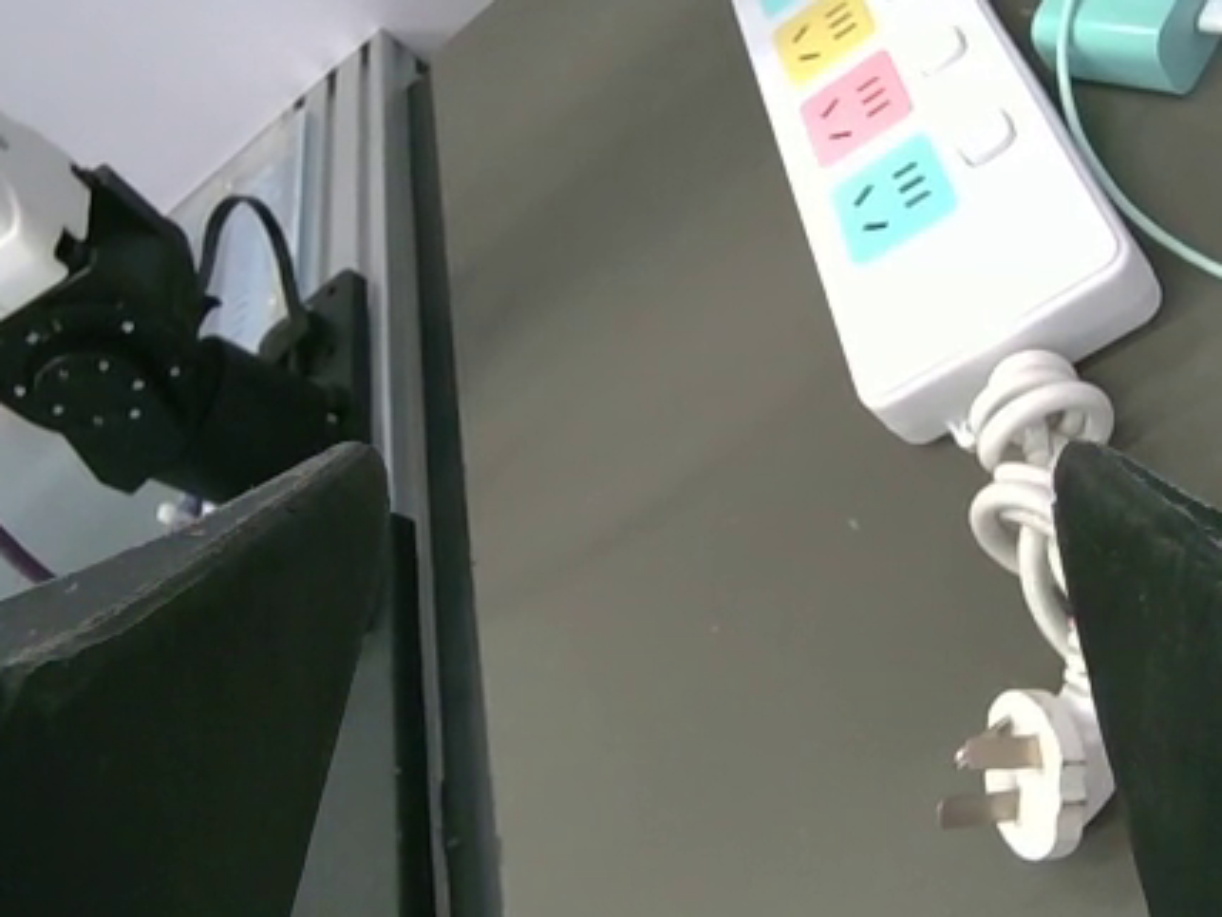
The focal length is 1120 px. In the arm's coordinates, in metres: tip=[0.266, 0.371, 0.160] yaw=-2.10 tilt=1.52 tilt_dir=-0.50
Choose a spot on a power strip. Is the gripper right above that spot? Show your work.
Power strip: pixel (967, 243)
Where the gripper would land: (1049, 705)
Error right in the picture ≈ 0.001 m
Error up in the picture ≈ 0.119 m
Picture right, in the arm's axes = (cos(yaw), sin(yaw)) = (cos(-2.10), sin(-2.10)) = (-0.505, -0.863)
Picture up, in the arm's axes = (-sin(yaw), cos(yaw)) = (0.863, -0.505)
Move = error right · picture right + error up · picture up = 0.001 · (-0.505, -0.863) + 0.119 · (0.863, -0.505) = (0.102, -0.061) m
Goal = tip + move = (0.266, 0.371) + (0.102, -0.061) = (0.368, 0.310) m
Distance to move = √(0.102² + (-0.061)²) = 0.119 m
Lined up (within 0.02 m)? 0.119 ≥ 0.02, so no
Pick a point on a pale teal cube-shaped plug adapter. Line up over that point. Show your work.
Pale teal cube-shaped plug adapter: pixel (1137, 38)
Where the gripper would land: (1049, 705)
Error right in the picture ≈ 0.056 m
Error up in the picture ≈ 0.167 m
Picture right, in the arm's axes = (cos(yaw), sin(yaw)) = (cos(-2.10), sin(-2.10)) = (-0.505, -0.863)
Picture up, in the arm's axes = (-sin(yaw), cos(yaw)) = (0.863, -0.505)
Move = error right · picture right + error up · picture up = 0.056 · (-0.505, -0.863) + 0.167 · (0.863, -0.505) = (0.116, -0.133) m
Goal = tip + move = (0.266, 0.371) + (0.116, -0.133) = (0.382, 0.238) m
Distance to move = √(0.116² + (-0.133)²) = 0.176 m
Already lined up (within 0.02 m)? 0.176 ≥ 0.02, so no
